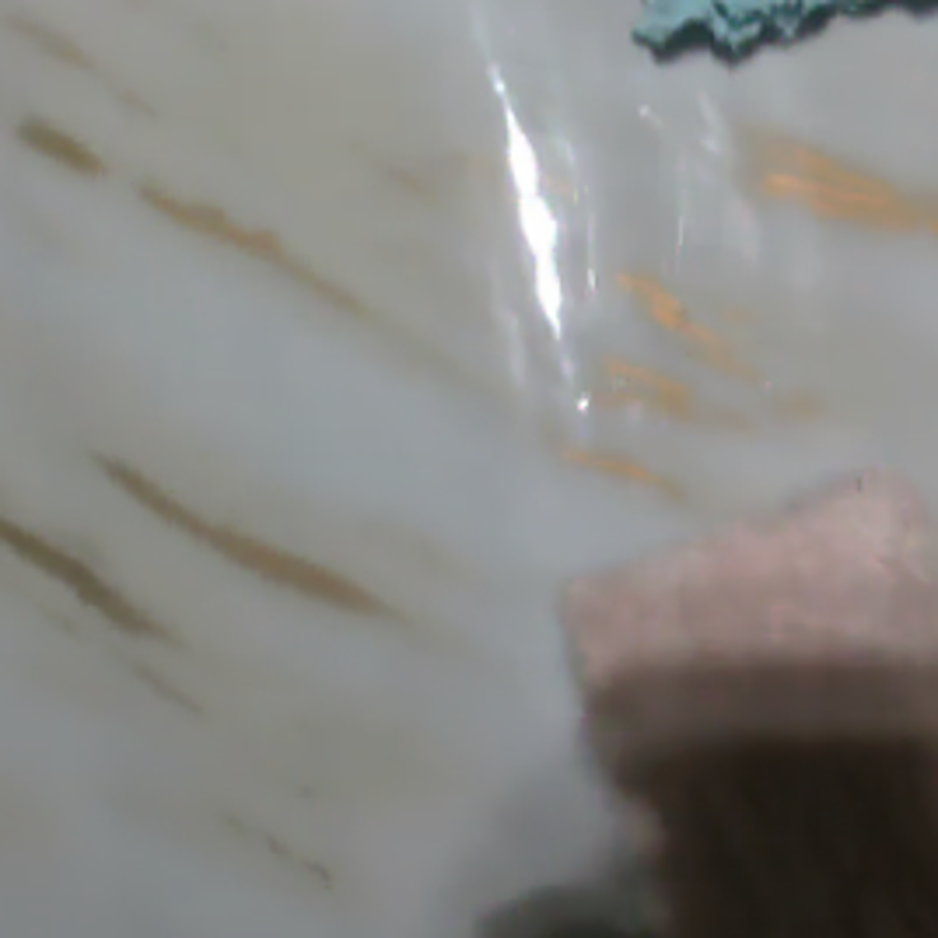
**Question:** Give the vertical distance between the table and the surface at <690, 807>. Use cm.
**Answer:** 2.7

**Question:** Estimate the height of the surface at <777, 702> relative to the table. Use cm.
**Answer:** 3.8

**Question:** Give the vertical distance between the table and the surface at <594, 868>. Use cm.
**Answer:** 0.0

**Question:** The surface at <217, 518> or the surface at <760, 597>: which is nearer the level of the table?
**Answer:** surface at <217, 518>

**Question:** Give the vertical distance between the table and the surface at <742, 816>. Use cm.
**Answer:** 2.9

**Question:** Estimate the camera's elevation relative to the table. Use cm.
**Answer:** 35.6

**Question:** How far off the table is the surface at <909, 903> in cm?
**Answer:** 3.1

